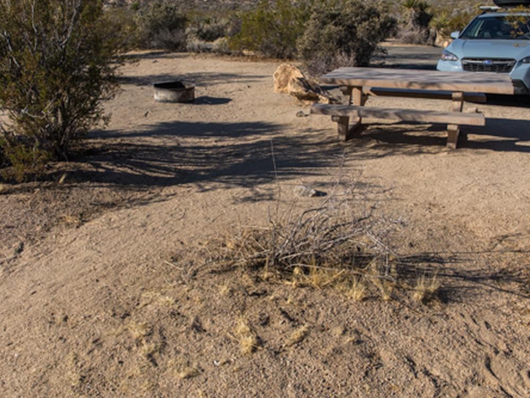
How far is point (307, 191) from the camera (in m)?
5.570
